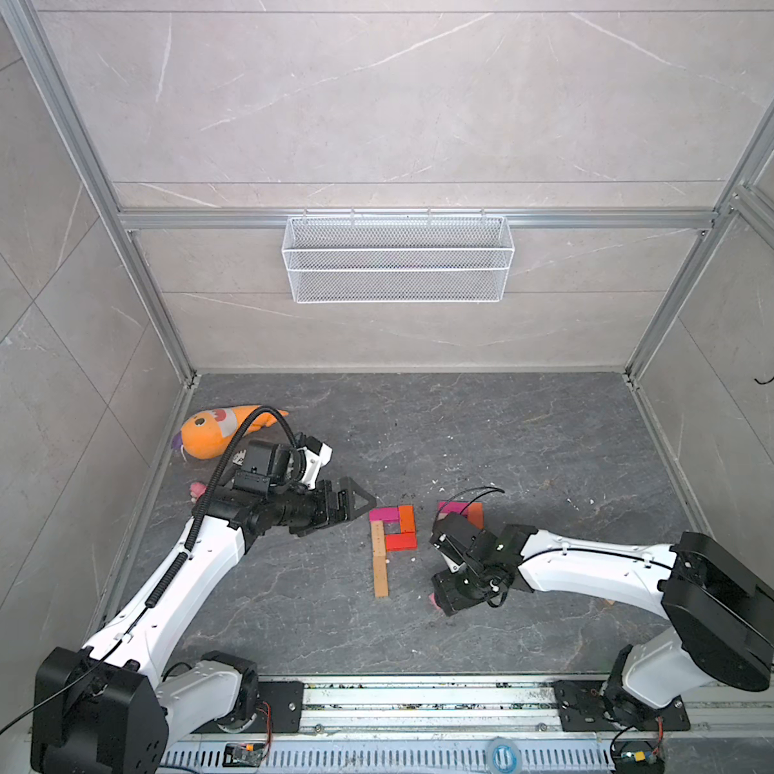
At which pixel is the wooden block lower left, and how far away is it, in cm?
(380, 578), 87.6 cm
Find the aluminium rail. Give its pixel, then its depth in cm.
(334, 707), 76.2 cm
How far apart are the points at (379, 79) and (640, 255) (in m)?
0.65
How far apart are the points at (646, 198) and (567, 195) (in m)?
0.16
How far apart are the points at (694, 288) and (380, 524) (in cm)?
86.6
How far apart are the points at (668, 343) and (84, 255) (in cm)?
128.8
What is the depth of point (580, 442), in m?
1.10
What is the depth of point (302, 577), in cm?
89.3
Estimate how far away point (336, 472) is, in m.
1.04
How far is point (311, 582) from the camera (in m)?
0.89
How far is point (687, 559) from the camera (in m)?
0.50
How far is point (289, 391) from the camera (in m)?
1.19
